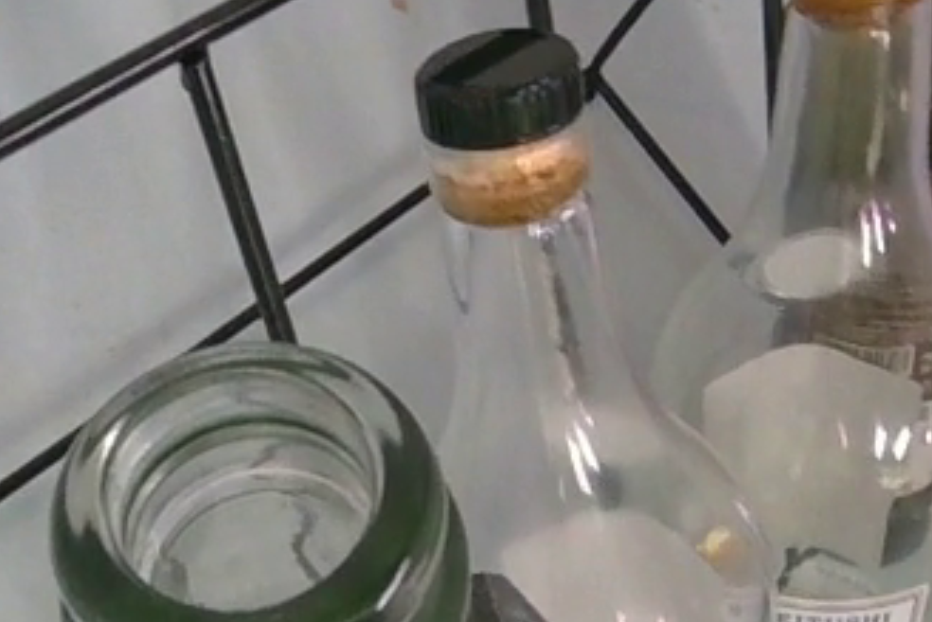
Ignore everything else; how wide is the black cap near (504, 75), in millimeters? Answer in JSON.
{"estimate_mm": 27}
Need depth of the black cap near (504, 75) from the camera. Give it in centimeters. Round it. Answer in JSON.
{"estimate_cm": 20}
